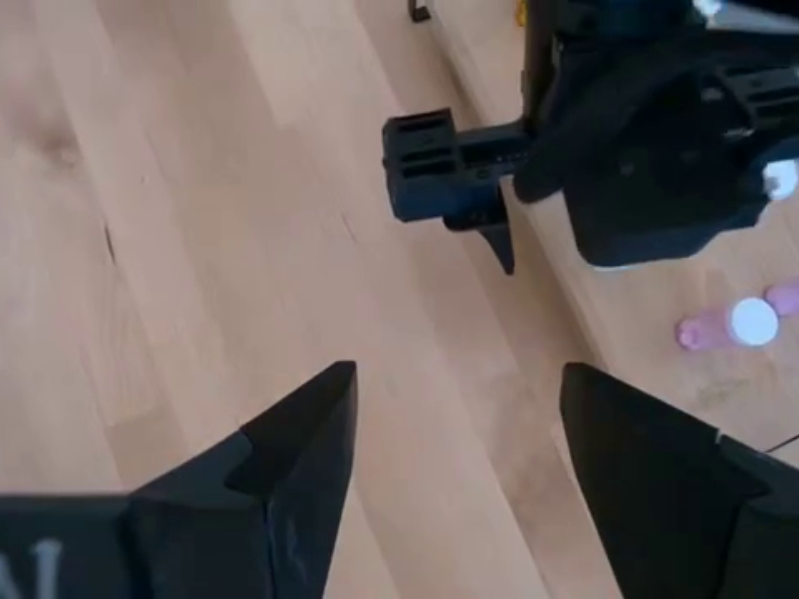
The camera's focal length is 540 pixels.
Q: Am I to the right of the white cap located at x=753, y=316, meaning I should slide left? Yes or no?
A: No.
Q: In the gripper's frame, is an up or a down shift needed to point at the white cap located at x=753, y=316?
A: Down.
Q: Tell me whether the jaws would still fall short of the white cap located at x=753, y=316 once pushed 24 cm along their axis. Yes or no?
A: No.
